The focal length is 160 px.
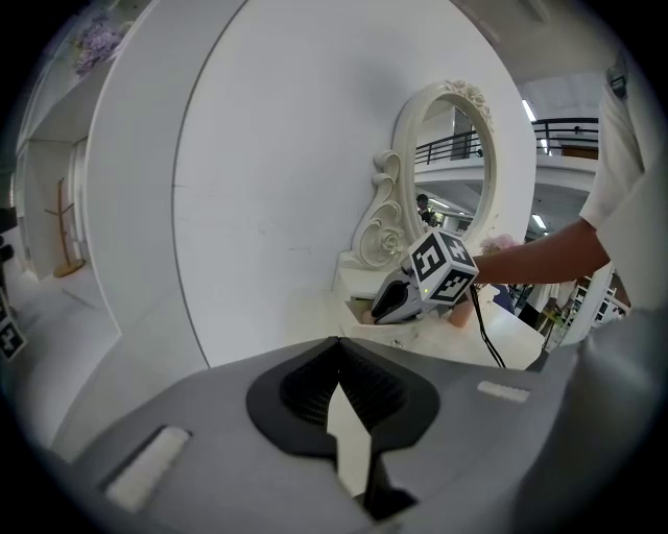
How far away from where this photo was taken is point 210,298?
403 millimetres

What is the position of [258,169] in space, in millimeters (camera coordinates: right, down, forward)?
(-192, -229, 324)

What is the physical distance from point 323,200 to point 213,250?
1.071 ft

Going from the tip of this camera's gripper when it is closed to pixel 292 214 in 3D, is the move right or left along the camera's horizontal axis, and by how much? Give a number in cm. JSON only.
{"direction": "left", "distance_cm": 12.3}

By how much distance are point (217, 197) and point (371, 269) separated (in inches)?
17.92

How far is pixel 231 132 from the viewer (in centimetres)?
27.1

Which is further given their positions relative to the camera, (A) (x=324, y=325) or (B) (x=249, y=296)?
(B) (x=249, y=296)

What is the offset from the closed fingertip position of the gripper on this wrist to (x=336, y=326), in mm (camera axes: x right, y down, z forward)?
(-11, 89, 232)

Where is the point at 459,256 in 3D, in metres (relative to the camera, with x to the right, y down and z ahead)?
(0.167, -0.011, 0.184)

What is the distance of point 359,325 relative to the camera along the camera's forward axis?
0.809ft

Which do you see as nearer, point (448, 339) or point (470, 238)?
point (448, 339)

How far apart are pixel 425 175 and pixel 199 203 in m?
4.75

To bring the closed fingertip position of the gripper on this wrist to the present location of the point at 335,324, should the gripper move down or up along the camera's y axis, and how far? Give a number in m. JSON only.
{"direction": "down", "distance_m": 0.087}

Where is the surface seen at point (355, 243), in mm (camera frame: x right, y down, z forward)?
(47, -56, 421)

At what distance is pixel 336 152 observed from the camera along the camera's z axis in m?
0.35

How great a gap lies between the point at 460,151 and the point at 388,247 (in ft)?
16.41

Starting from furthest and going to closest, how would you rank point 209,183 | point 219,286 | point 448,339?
point 219,286, point 448,339, point 209,183

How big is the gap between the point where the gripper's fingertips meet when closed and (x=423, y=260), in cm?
16.5

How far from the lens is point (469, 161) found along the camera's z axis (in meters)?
2.60

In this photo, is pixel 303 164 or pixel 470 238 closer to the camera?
pixel 303 164

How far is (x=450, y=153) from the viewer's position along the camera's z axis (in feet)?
10.51

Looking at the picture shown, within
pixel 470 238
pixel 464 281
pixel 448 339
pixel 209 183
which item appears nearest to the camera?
pixel 464 281

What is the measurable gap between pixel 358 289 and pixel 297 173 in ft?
1.03

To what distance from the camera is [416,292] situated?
9.50 inches

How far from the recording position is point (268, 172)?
333 millimetres

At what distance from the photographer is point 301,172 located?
0.35 meters

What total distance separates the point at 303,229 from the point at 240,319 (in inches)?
14.04
